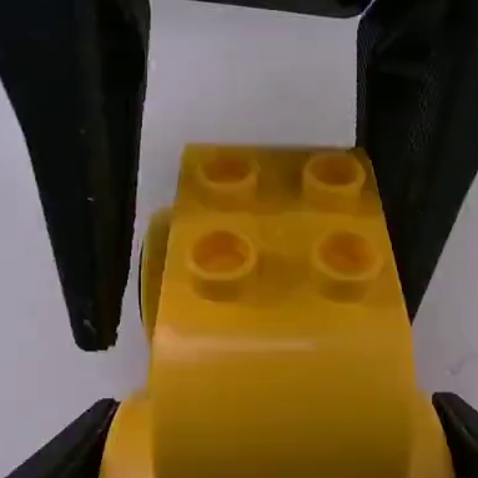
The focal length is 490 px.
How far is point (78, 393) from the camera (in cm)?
11.7
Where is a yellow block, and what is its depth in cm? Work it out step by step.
Location: (281, 382)
Endpoints: (155, 326), (409, 326)
Size in the image = 409 - 155 = 254 px
Physical size: about 3.4 cm
Distance = focal length * physical size / size in the image = 490 * 3.4 / 254 = 6.6 cm
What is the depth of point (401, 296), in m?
0.068
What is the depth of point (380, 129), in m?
0.106
